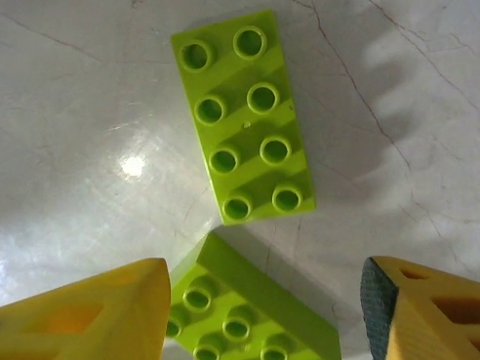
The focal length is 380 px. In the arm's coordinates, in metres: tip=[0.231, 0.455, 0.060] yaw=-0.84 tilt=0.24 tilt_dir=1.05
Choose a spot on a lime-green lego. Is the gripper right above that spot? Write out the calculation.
Lime-green lego: at (230, 60)
Where the gripper would land: (273, 219)
Offset right in the image ≈ -0.011 m
Offset up in the image ≈ 0.052 m
Image right, in the arm's axes = (cos(yaw), sin(yaw)) = (cos(-0.84), sin(-0.84)) = (0.667, -0.745)
Image up, in the arm's axes = (-sin(yaw), cos(yaw)) = (0.745, 0.667)
Move = offset right × image right + offset up × image up = -0.011 × (0.667, -0.745) + 0.052 × (0.745, 0.667) = (0.031, 0.043) m
Target = tip + move = (0.231, 0.455) + (0.031, 0.043) = (0.262, 0.498) m
Distance to move = √(0.031² + 0.043²) = 0.053 m
Lined up (within 0.02 m)? 0.053 ≥ 0.02, so no
